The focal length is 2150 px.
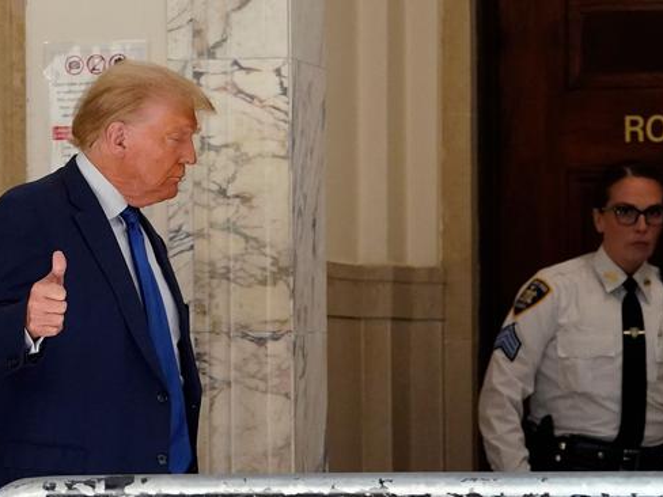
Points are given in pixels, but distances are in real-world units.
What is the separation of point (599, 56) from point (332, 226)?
135 centimetres

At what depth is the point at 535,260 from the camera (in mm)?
8658

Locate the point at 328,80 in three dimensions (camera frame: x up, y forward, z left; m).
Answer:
(0.62, 7.95, 0.01)

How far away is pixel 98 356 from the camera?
15.3ft

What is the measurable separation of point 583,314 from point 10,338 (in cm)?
306

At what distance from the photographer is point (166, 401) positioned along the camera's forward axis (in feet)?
15.4

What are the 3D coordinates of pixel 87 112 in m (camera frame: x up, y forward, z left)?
(0.31, 4.84, 0.55)

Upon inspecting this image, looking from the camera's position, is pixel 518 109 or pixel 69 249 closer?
pixel 69 249

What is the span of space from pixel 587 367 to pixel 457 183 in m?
1.63

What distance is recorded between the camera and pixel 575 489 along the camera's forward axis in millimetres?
2868

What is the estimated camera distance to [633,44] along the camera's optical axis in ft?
27.7

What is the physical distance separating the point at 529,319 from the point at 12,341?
9.73 feet

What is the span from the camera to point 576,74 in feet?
28.1

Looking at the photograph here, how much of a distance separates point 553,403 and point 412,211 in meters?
1.60

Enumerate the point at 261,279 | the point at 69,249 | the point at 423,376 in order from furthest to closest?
the point at 423,376 → the point at 261,279 → the point at 69,249

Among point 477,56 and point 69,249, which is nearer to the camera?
point 69,249

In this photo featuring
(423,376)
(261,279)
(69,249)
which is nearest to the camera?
(69,249)

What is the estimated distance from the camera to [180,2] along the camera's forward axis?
623 centimetres

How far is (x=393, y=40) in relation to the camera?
8391 mm

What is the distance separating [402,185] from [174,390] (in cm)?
375

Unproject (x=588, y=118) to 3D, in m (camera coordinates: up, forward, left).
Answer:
(0.52, 8.55, -1.02)

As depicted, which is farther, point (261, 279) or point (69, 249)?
point (261, 279)

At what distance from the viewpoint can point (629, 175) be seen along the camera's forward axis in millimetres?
7151
